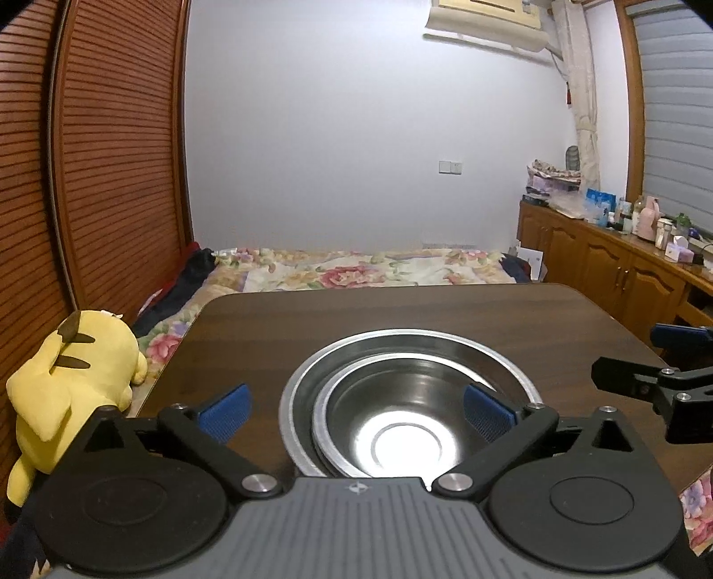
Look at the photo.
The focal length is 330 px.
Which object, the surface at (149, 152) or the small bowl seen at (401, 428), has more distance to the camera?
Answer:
surface at (149, 152)
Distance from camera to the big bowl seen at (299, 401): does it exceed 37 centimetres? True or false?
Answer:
false
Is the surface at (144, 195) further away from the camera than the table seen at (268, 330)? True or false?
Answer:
true
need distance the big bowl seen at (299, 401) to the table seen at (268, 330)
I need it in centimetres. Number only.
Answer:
24
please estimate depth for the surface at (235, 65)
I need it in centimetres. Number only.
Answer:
162
